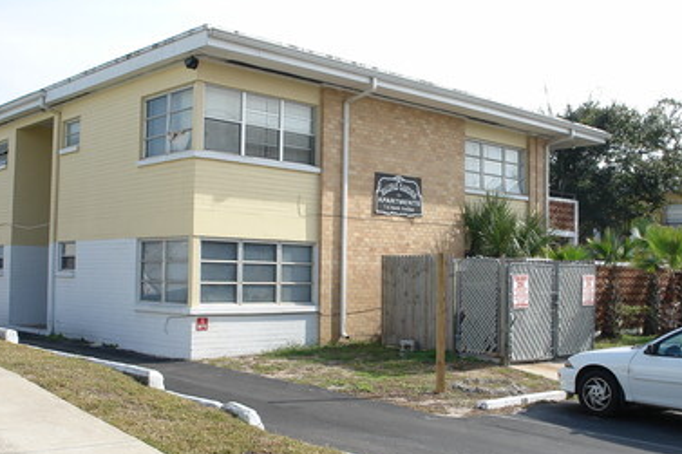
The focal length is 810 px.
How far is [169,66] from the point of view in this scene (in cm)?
1603

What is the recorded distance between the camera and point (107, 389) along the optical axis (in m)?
9.34

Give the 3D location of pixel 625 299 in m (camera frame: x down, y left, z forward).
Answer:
(1.81, -7.09, 19.96)

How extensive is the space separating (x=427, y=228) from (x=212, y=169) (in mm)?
6017

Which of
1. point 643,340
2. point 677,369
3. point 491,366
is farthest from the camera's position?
point 643,340

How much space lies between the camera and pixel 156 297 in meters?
16.3

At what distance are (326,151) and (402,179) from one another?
227 cm

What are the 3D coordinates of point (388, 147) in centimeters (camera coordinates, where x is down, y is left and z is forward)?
(-182, -108, 1845)

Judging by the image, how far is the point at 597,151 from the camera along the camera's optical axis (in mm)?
31258

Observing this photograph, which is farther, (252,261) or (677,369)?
(252,261)

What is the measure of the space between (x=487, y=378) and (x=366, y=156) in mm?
6556

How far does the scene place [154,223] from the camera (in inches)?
635

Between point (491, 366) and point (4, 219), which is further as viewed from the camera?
point (4, 219)

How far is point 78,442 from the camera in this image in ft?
23.6

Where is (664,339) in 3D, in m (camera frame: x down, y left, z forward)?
(1.45, -4.20, 10.35)

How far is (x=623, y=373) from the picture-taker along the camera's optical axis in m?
10.5

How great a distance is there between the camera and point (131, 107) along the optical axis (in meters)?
17.3

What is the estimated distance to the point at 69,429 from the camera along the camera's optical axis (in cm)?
758

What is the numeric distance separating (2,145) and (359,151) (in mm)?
11236

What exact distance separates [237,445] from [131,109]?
1163 centimetres

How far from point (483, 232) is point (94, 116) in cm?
948

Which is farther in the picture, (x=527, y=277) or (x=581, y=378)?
(x=527, y=277)

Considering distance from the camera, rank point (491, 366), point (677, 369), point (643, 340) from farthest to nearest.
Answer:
point (643, 340)
point (491, 366)
point (677, 369)
